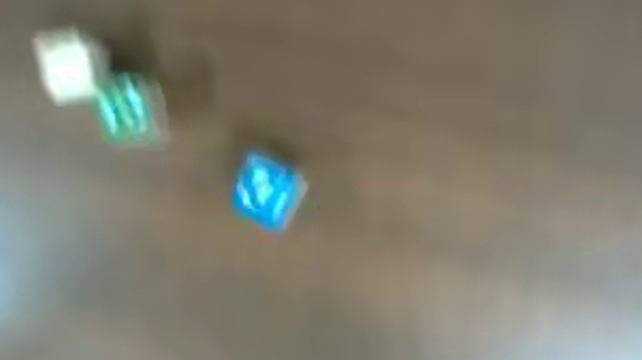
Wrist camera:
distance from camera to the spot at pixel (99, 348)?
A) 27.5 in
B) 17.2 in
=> B) 17.2 in
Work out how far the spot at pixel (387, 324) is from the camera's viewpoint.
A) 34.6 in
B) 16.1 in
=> B) 16.1 in
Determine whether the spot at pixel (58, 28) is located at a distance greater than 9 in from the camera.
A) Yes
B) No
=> A) Yes
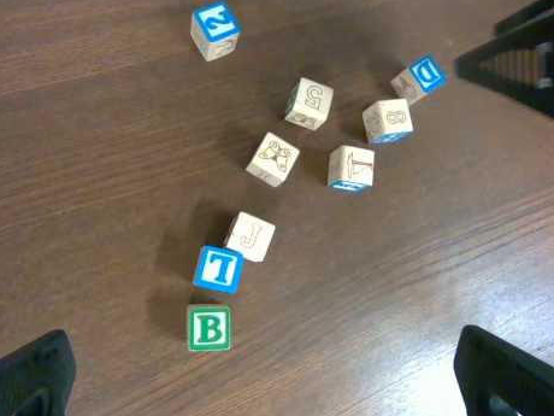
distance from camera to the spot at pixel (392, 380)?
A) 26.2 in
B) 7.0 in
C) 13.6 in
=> C) 13.6 in
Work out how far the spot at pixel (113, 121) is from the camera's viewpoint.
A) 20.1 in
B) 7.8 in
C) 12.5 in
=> C) 12.5 in
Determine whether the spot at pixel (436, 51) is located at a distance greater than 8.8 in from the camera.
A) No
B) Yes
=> B) Yes
